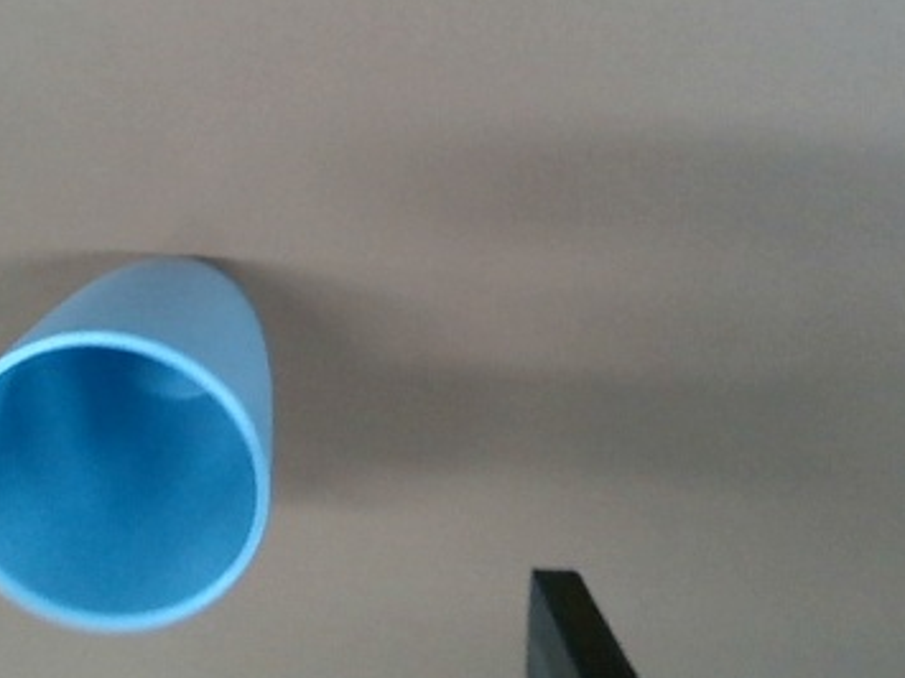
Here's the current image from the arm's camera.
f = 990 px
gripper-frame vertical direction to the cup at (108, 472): down
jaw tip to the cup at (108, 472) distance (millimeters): 145
